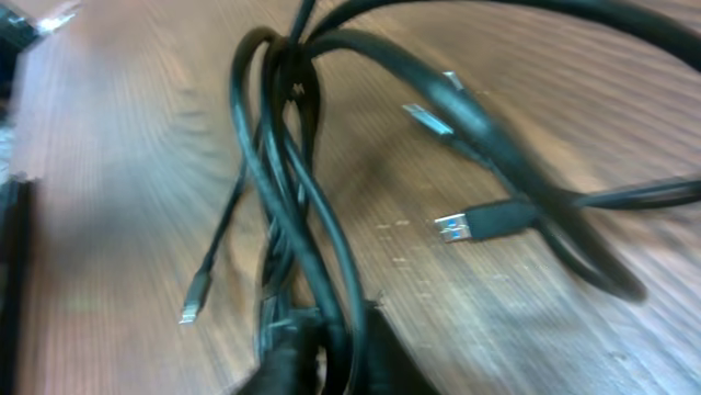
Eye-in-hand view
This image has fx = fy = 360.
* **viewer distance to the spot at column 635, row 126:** 16.0 centimeters
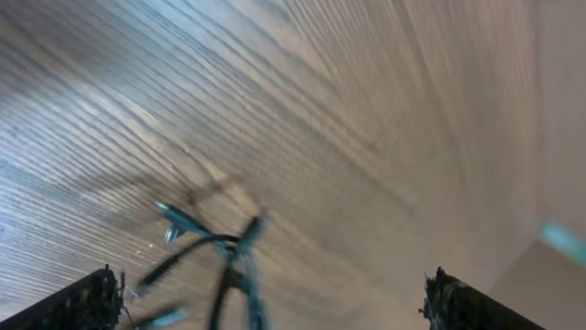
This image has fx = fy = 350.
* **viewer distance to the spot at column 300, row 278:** 42.2 centimeters
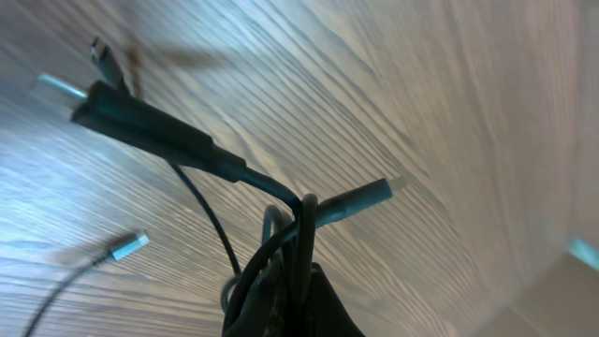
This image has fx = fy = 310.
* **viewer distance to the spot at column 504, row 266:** 66.1 centimeters
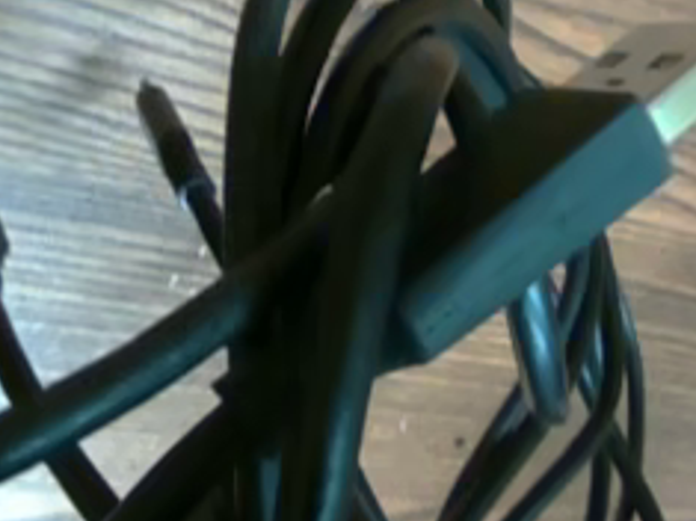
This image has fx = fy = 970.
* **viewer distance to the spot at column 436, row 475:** 32.8 centimeters
